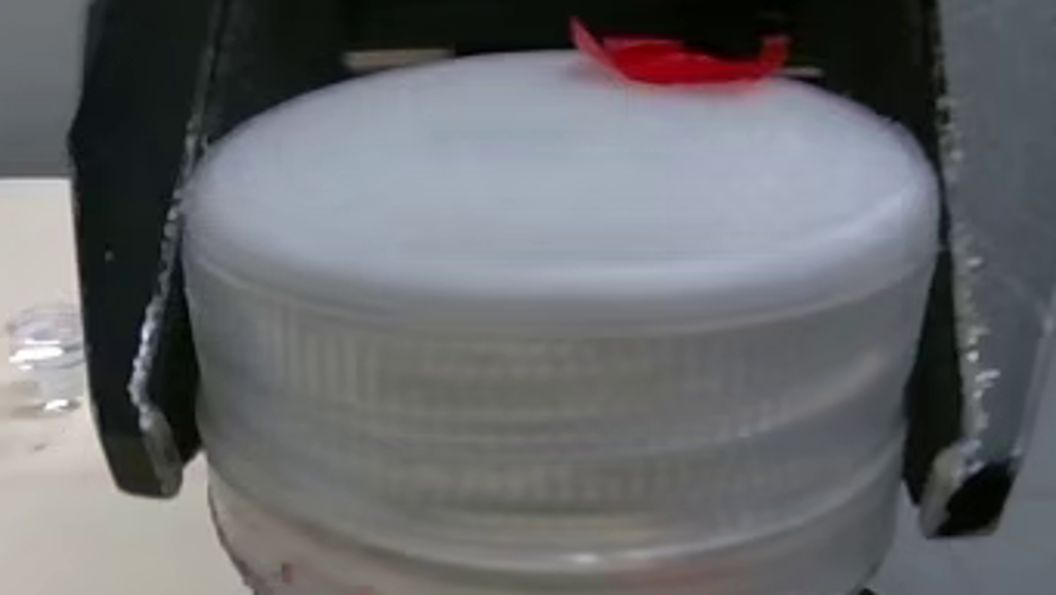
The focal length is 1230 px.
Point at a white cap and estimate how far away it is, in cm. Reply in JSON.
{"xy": [562, 330], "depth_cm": 5.1}
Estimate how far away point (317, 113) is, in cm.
6.7
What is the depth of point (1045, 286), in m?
0.06
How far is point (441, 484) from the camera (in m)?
0.05
